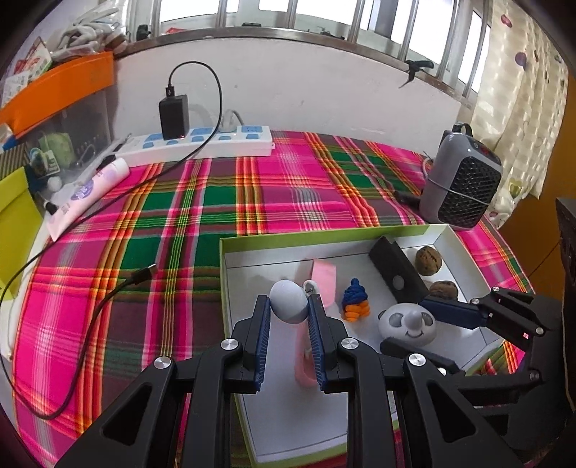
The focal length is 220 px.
> how far away is the tablecloth near (x=273, y=201) from the camera in this shot
About 24.0 centimetres
> At what distance from the camera does point (x=168, y=345) appear?
About 12.6 centimetres
> Could you check which is nearer to the camera, point (x=179, y=242) or point (x=381, y=106)?
Point (x=179, y=242)
